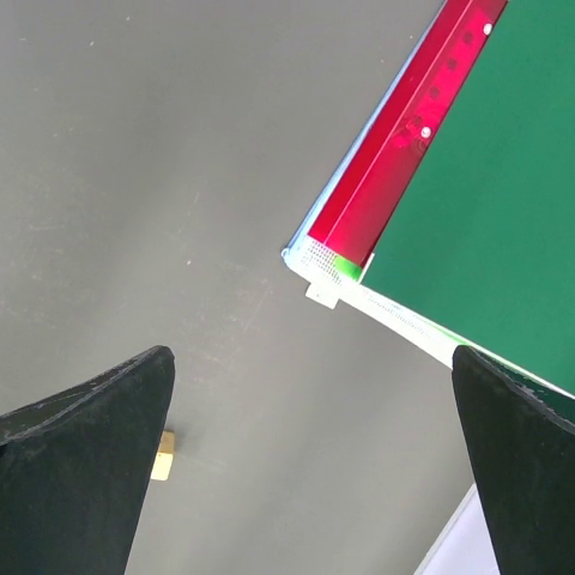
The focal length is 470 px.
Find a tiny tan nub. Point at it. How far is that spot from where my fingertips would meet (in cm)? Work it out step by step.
Where the fingertips would meet: at (311, 355), depth ≈ 14.9 cm
Tiny tan nub: at (168, 455), depth ≈ 34.6 cm
Forward = object depth - fingertip depth = 34.6 - 14.9 = 19.7 cm
Right of the fingertips ≈ -11.1 cm
Down from the fingertips ≈ 10.2 cm
Total distance = sqrt(forward^2 + right^2 + down^2) = sqrt(19.7^2 + (-11.1)^2 + 10.2^2) = 24.8 cm
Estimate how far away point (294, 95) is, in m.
0.334
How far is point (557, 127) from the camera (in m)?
0.357
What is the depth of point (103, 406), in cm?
10.0
